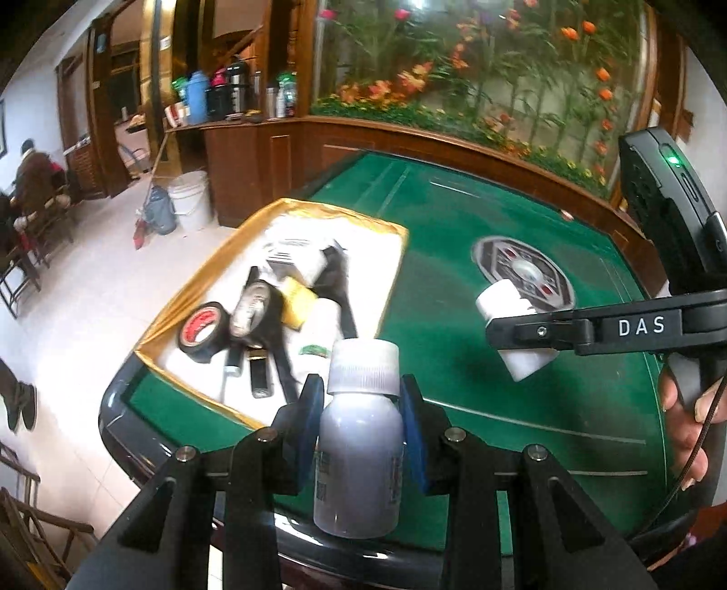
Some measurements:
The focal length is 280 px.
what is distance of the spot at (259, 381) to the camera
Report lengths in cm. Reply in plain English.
The spot at (259, 381) is at a depth of 20.7cm.
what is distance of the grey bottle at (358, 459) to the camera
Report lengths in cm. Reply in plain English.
The grey bottle at (358, 459) is at a depth of 9.0cm.
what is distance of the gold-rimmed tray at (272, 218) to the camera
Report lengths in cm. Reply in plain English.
The gold-rimmed tray at (272, 218) is at a depth of 35.4cm.
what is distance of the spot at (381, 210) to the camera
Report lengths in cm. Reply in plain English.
The spot at (381, 210) is at a depth of 45.6cm.
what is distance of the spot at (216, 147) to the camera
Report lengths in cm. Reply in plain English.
The spot at (216, 147) is at a depth of 123.6cm.
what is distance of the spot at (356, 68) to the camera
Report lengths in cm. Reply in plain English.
The spot at (356, 68) is at a depth of 99.9cm.
